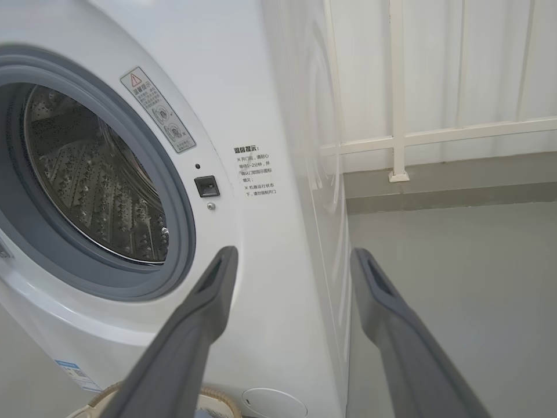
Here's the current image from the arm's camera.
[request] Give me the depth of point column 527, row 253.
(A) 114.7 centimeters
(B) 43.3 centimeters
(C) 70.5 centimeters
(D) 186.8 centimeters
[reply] C
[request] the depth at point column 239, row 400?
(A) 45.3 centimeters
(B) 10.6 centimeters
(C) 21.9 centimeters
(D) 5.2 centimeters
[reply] A
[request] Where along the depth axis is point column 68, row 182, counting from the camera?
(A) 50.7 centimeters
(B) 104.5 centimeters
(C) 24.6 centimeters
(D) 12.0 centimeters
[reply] A
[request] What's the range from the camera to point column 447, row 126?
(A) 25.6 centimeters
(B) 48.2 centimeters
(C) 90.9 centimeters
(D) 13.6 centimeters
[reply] C
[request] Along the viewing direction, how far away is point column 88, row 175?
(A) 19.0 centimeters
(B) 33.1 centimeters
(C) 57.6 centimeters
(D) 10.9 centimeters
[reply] C
